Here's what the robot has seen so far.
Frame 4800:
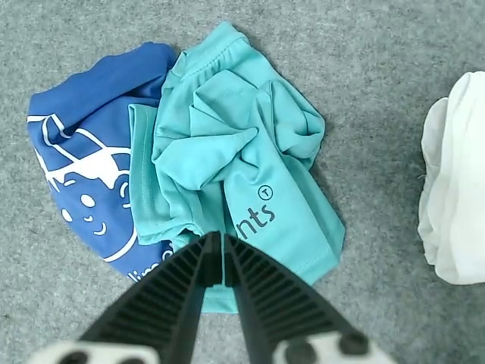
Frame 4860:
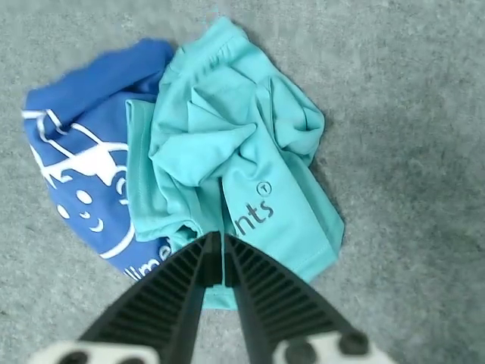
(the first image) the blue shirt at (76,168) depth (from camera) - 24.7 cm
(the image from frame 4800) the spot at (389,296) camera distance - 27.2 cm
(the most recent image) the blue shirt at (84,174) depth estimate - 24.8 cm
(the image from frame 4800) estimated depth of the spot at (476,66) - 27.3 cm
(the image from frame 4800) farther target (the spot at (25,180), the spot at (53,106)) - the spot at (25,180)
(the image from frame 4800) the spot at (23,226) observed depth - 31.8 cm
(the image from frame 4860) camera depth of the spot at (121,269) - 28.5 cm
